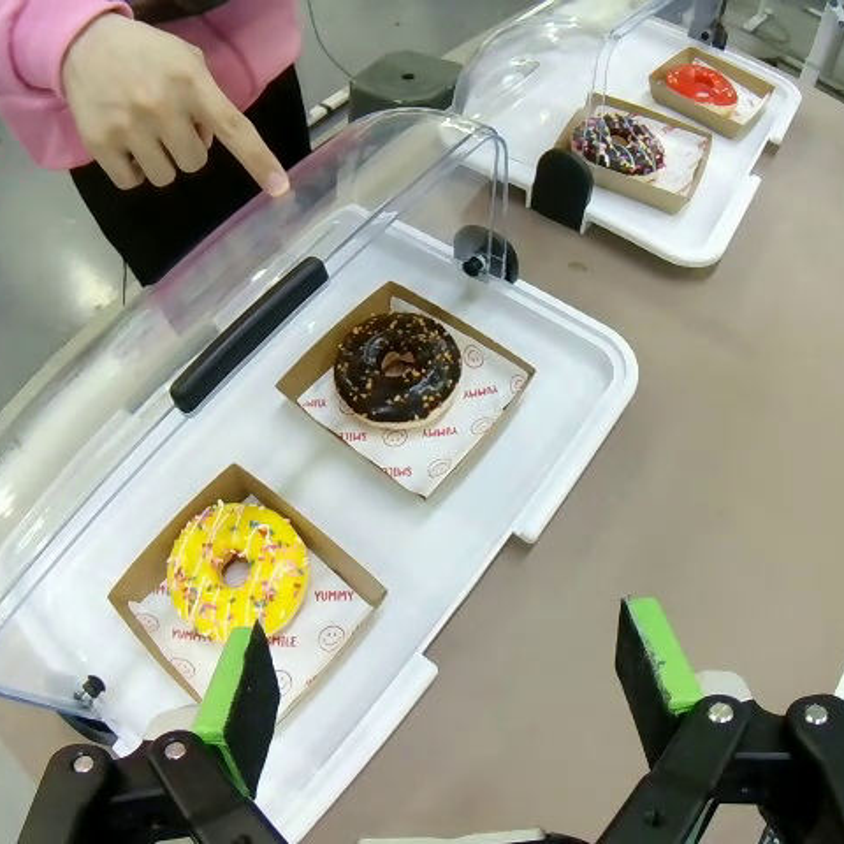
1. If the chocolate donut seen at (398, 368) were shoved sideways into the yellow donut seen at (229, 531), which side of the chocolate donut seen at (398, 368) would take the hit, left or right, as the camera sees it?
left
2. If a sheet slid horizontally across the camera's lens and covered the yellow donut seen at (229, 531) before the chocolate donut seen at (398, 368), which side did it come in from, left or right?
left
